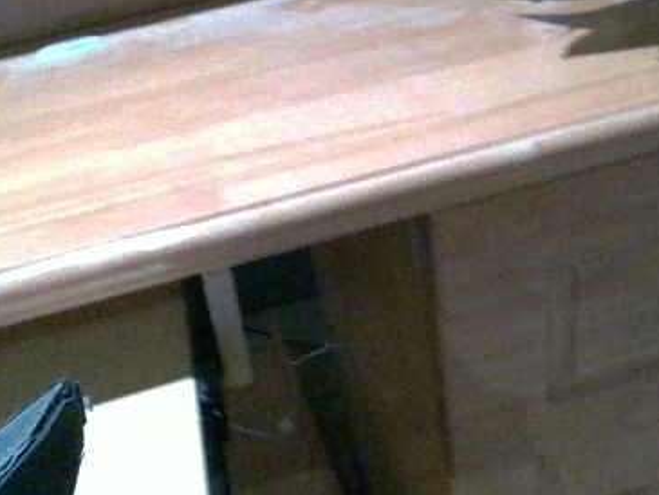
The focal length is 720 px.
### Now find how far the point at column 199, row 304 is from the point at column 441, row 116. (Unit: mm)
About 161 millimetres.

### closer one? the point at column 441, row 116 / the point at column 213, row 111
The point at column 441, row 116.

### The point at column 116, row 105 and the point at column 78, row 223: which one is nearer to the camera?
The point at column 78, row 223.

